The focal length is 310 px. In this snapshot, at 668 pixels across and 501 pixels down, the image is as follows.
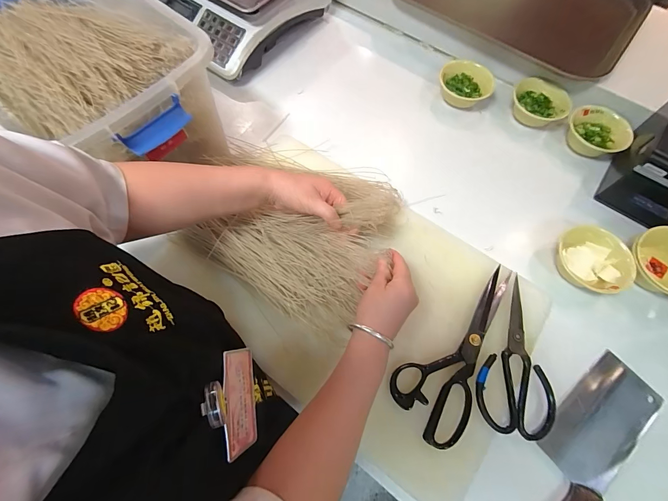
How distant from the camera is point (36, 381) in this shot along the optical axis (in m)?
0.170

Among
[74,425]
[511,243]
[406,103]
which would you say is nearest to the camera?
[74,425]

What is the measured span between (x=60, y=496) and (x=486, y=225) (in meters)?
0.591

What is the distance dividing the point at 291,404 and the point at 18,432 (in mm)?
315

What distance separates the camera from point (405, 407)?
0.417 m

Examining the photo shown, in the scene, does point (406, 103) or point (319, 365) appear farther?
point (406, 103)

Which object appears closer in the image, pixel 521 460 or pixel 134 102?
pixel 134 102

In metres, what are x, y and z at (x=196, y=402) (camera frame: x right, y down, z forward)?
(-0.098, 0.108, 0.221)

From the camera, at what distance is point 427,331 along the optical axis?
1.503 ft

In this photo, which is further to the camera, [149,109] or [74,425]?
[149,109]

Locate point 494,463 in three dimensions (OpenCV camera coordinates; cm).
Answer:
(21.0, 28.0, 40.9)

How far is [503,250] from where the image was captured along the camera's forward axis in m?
0.536

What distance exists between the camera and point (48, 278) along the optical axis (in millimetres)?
200

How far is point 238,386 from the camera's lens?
0.297m

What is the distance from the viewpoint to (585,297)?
50.4 centimetres

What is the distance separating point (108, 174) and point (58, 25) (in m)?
0.295

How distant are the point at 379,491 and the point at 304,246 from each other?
107.7 cm

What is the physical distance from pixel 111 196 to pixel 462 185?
542 mm

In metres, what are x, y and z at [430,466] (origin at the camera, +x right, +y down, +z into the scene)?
(0.121, 0.271, 0.392)

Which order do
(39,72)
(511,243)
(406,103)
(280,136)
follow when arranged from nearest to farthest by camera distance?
(39,72)
(511,243)
(280,136)
(406,103)

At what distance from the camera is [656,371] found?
46.2 centimetres

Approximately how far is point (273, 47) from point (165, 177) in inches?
20.33

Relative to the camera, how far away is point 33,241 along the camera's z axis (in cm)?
21.0
